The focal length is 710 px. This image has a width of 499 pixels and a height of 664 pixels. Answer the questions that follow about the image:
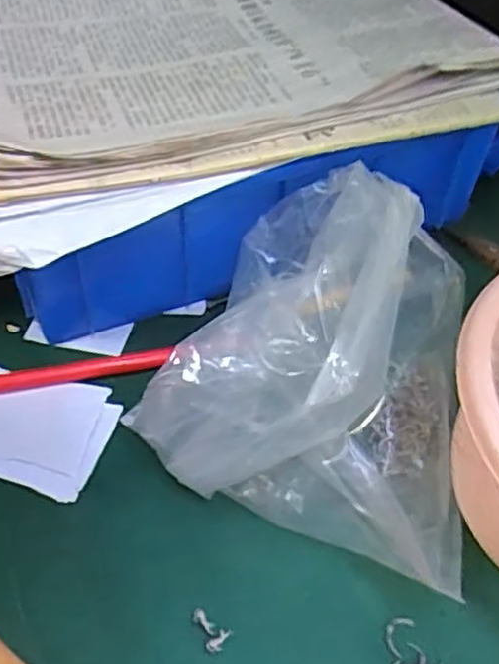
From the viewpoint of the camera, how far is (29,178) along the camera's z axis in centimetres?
30.8

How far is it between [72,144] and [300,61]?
5.22 inches

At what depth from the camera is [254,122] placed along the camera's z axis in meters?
0.344

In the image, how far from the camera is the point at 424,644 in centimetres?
28.1

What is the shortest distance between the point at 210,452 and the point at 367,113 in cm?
18.3

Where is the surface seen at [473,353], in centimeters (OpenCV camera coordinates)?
(7.9, 0.8, 25.7)

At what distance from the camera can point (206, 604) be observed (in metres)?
0.286

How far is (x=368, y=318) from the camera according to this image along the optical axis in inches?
11.23

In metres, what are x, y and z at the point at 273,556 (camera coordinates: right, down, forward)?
(0.010, 0.096, 0.302)

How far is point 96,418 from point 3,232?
9.9 centimetres

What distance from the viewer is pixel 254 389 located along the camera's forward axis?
273 millimetres

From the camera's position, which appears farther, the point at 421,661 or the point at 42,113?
the point at 42,113

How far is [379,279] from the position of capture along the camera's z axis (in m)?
0.296

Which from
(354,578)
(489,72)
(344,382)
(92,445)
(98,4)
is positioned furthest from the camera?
(98,4)

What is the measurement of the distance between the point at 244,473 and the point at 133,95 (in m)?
0.197

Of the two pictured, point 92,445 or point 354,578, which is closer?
point 354,578

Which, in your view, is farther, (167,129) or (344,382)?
(167,129)

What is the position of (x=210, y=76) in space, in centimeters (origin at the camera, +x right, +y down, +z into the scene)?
(-2.1, -13.3, 37.8)

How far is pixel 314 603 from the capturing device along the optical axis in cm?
29.1

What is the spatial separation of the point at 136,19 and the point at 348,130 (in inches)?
6.28

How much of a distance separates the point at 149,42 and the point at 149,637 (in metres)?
0.306

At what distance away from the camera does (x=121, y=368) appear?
0.363 meters

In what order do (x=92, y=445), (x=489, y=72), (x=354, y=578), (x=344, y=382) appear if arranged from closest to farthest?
(x=344, y=382) < (x=354, y=578) < (x=92, y=445) < (x=489, y=72)
